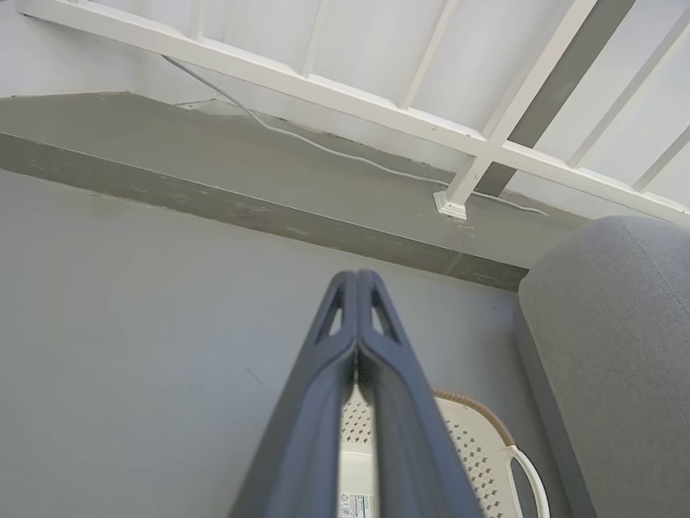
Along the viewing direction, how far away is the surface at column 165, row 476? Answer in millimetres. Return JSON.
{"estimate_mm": 465}
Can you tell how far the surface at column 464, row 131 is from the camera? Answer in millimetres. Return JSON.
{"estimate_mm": 803}
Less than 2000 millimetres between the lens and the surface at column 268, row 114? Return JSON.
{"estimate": true}
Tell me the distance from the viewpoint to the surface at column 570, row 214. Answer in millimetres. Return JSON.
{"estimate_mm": 1153}
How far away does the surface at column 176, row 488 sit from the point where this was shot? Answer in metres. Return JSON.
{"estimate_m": 0.459}
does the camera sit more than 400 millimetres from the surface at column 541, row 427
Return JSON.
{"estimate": true}
